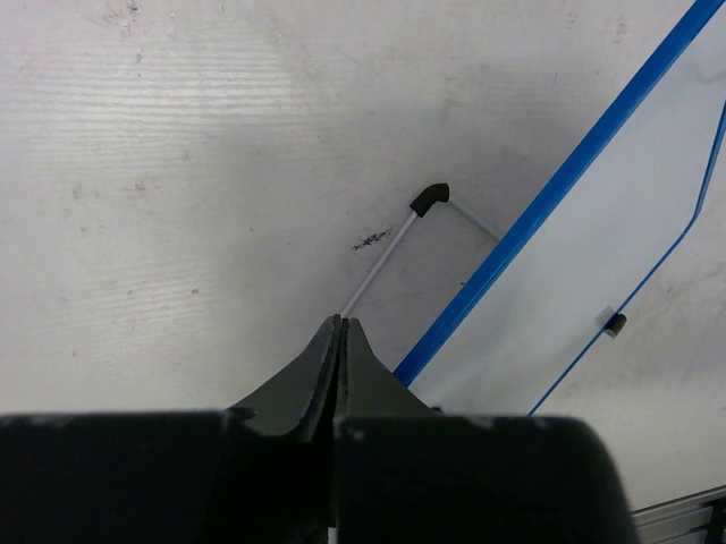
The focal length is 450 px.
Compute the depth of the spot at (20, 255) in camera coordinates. Roughly 0.229 m from the viewpoint.
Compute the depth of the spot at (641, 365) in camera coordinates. Roughly 0.362 m from the viewpoint.
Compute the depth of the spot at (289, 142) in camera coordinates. Roughly 0.246 m from the viewpoint.
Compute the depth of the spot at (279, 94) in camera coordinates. Roughly 0.238 m from the viewpoint.
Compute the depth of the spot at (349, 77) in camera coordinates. Roughly 0.244 m from the viewpoint.
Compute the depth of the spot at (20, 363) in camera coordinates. Roughly 0.244 m from the viewpoint.
